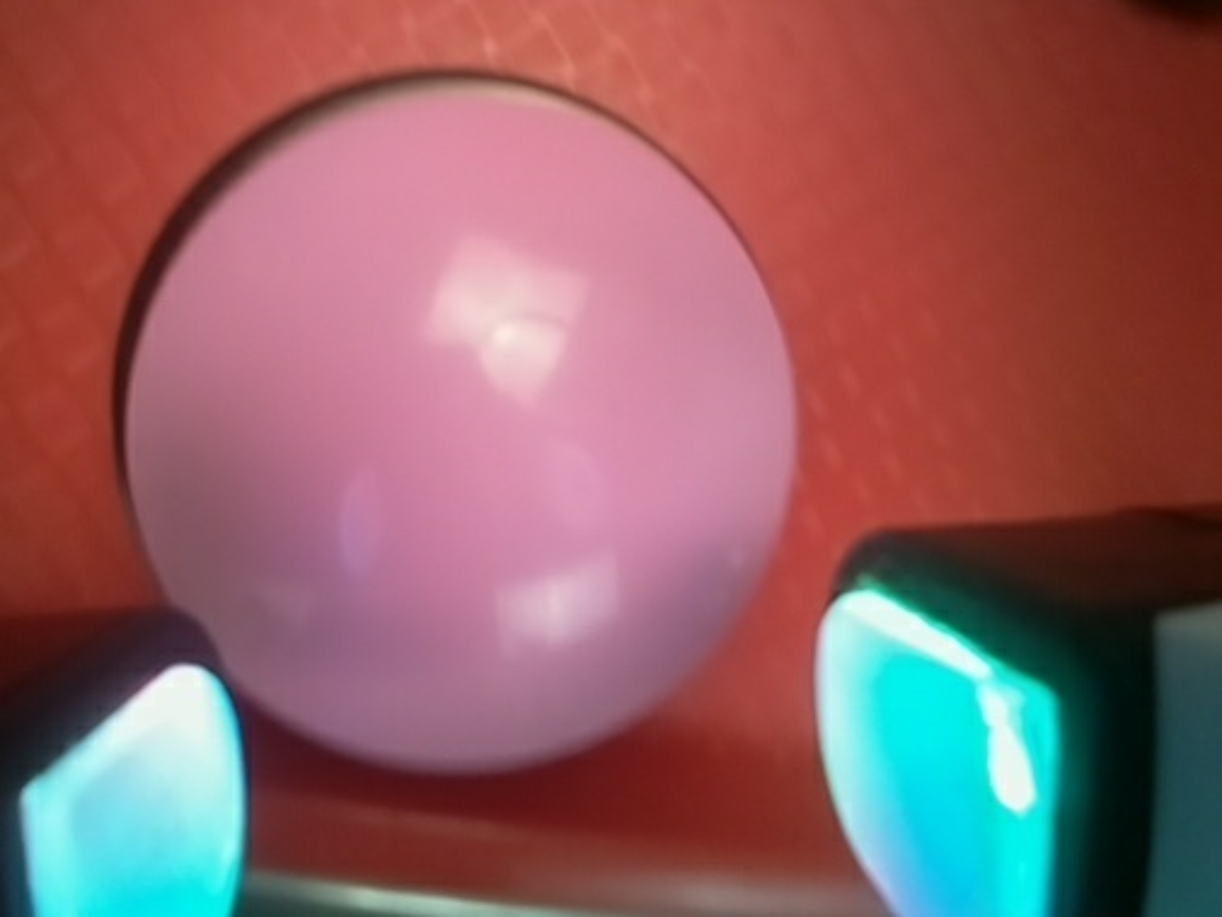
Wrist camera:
> Hey, how wide's the pink button @ (460, 395) in meters?
Around 0.070 m
> How far is the pink button @ (460, 395) from me, looking through this camera in meters?
Around 0.079 m
